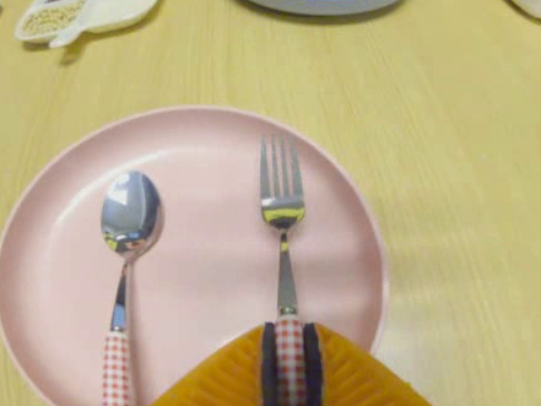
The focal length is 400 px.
### how about the spot at (498, 171), is it farther than 0.3 m from the camera
Yes or no?
no

### Guess how far the spot at (469, 177) is from the lens.
approx. 0.227 m

### In this picture, how far from the camera is the spot at (223, 9)?
approx. 0.315 m

